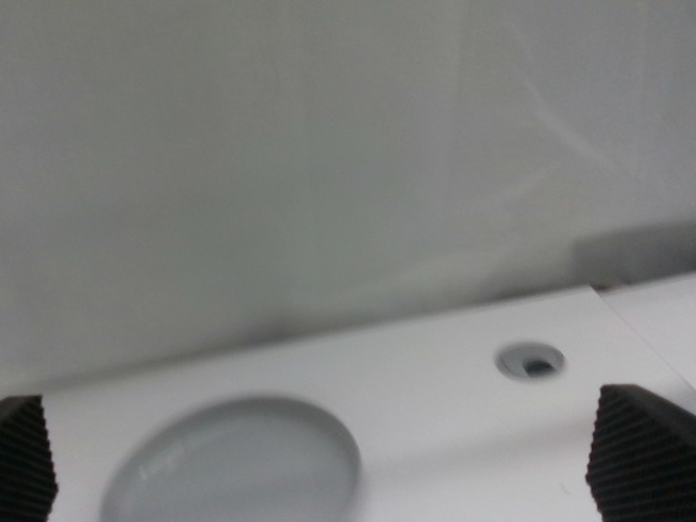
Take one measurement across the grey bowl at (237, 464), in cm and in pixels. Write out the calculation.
True size ≈ 17.6 cm
Edge pixels: (131, 459), (358, 459)
Size in the image = 358 − 131 = 227 px
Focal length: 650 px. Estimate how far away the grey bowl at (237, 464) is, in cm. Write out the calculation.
Depth = focal length × true size ÷ size in the image = 650 × 17.6 ÷ 227 = 50.4 cm
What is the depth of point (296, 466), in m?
0.48
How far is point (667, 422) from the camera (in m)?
0.10
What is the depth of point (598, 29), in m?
0.61
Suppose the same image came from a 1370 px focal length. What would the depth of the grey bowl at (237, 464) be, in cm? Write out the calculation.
Depth = focal length × true size ÷ size in the image = 1370 × 17.6 ÷ 227 = 106.2 cm
